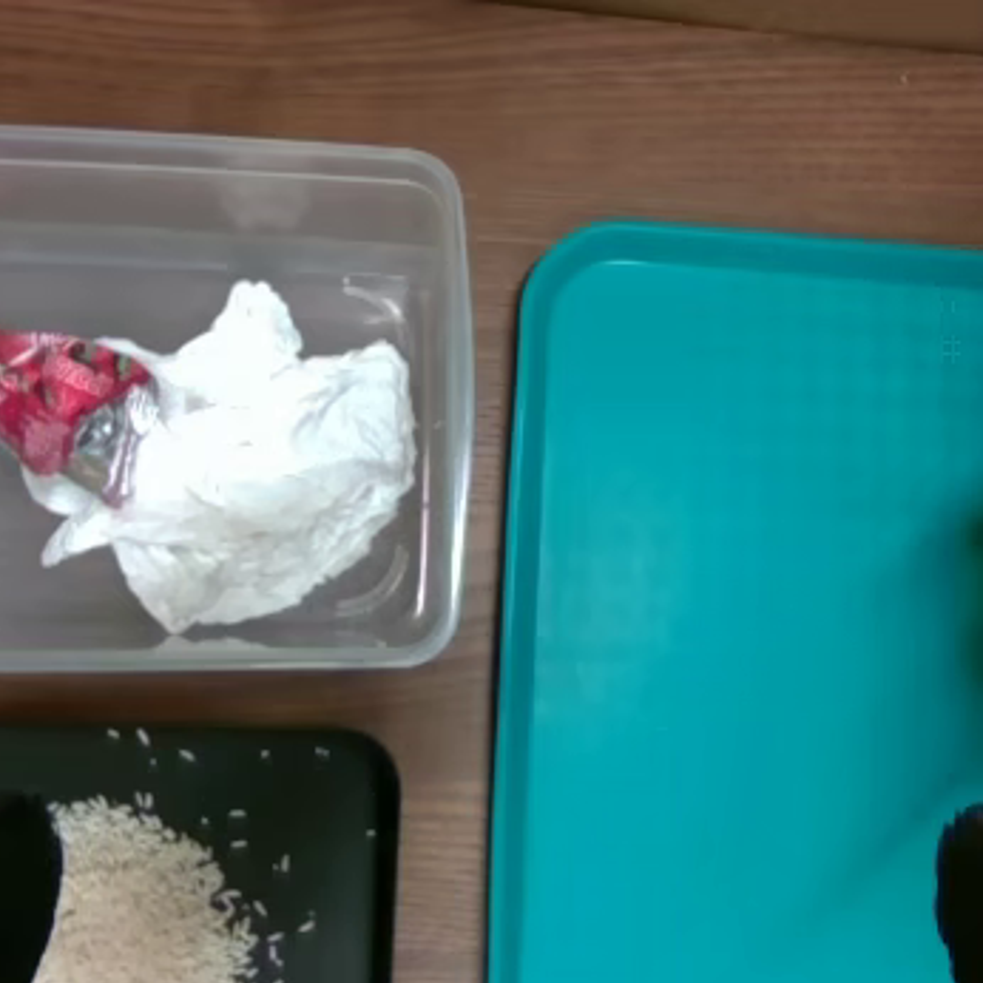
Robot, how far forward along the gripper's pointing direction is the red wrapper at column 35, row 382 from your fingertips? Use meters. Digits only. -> 0.277
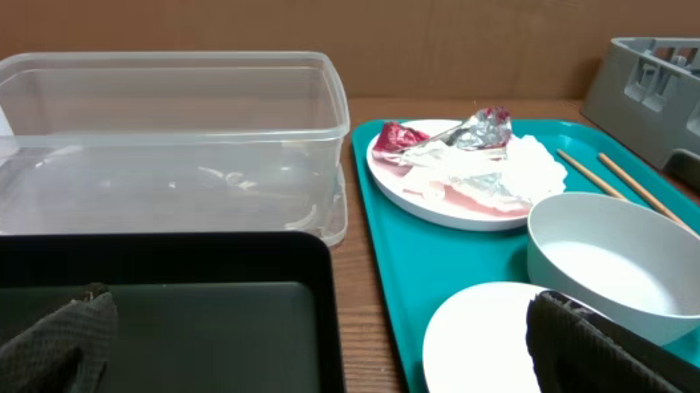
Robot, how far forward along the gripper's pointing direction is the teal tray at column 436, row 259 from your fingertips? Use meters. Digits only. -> 0.197
